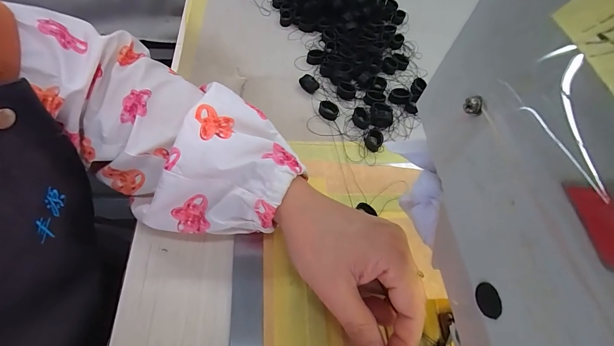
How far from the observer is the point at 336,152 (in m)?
0.295

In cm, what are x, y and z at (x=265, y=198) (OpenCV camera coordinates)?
(-2.7, 1.6, 20.1)

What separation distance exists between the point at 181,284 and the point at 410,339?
157 millimetres

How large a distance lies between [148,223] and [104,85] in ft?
0.348

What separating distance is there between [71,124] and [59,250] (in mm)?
86

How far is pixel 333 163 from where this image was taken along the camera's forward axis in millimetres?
288

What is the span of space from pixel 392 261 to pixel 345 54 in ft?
0.843

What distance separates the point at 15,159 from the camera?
0.171 metres

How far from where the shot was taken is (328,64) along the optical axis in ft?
1.146

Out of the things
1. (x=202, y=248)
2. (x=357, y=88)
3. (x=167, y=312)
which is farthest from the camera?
(x=357, y=88)

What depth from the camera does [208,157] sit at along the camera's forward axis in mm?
196

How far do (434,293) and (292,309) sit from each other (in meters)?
0.109

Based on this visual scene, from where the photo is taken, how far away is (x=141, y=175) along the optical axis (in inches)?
9.27

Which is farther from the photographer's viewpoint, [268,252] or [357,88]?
[357,88]

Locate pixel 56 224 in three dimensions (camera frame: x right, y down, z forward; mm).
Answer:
(-166, 34, 200)

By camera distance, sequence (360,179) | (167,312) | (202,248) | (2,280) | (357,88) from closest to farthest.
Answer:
(2,280) < (167,312) < (202,248) < (360,179) < (357,88)

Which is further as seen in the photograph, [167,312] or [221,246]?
[221,246]

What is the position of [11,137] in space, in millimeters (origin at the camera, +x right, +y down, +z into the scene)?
(-168, -21, 170)

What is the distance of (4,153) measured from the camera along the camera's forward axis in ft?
0.538

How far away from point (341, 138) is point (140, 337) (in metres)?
0.226

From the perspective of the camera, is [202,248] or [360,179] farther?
[360,179]

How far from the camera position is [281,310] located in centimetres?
22.2

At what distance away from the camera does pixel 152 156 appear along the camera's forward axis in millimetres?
221
